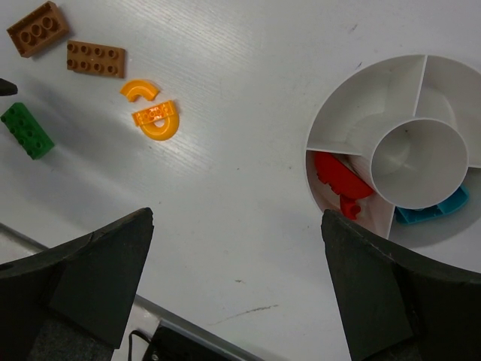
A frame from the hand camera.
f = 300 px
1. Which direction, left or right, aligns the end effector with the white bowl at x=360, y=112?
For the white bowl, it's right.
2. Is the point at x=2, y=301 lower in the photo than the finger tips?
Yes.
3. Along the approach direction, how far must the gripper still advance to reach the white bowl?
Roughly 14.7 centimetres.
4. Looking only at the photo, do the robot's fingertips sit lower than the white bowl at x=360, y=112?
Yes.
